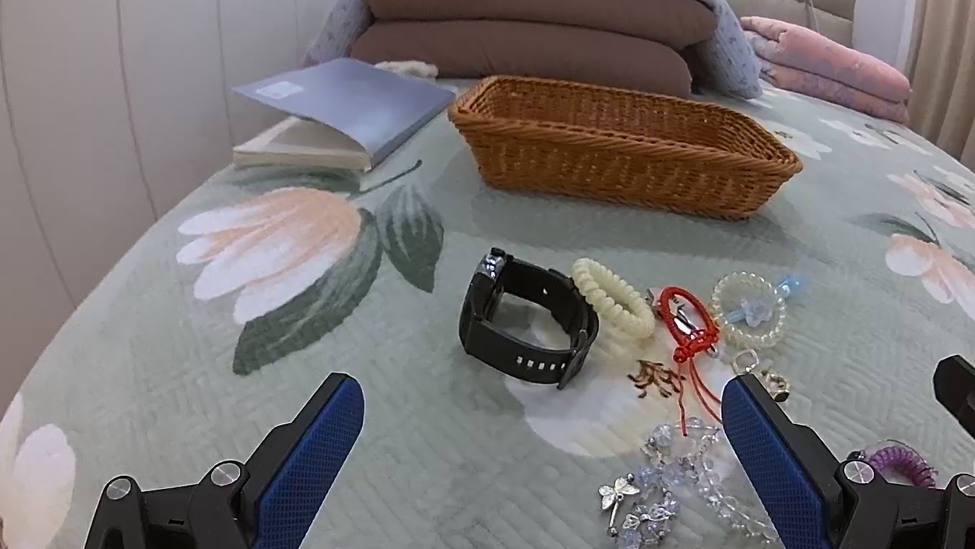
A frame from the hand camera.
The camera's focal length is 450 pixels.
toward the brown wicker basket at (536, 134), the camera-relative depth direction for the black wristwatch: farther
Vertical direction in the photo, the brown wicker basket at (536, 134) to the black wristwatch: down.
